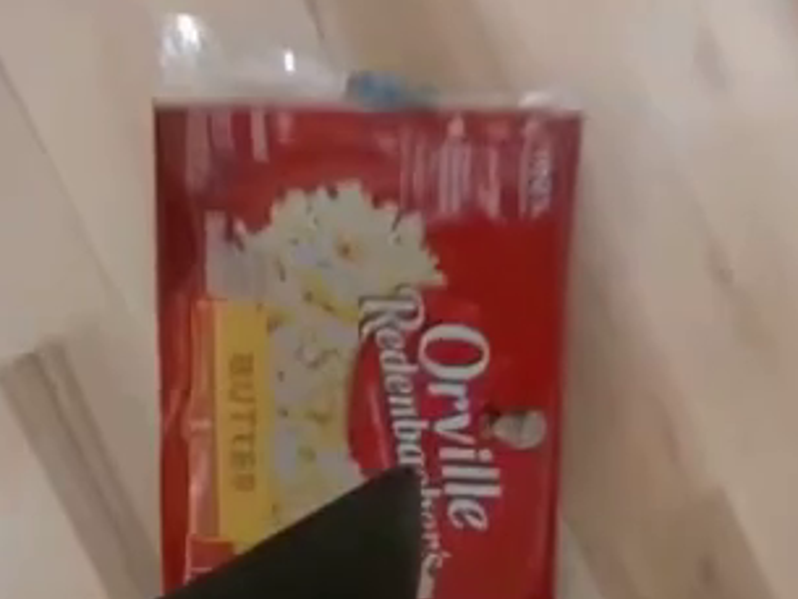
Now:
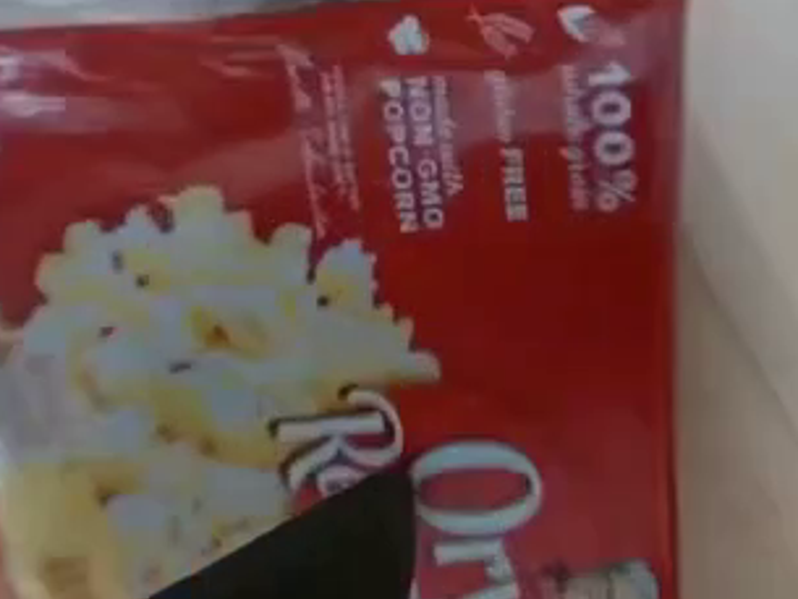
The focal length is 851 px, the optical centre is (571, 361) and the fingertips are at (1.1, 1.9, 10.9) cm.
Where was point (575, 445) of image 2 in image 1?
[509, 335]
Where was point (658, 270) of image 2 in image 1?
[557, 250]
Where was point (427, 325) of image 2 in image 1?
[444, 260]
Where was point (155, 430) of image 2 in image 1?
[304, 294]
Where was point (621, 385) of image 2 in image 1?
[535, 307]
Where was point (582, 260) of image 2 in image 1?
[520, 239]
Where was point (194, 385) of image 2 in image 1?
[327, 274]
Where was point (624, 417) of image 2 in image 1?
[535, 324]
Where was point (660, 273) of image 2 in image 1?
[558, 252]
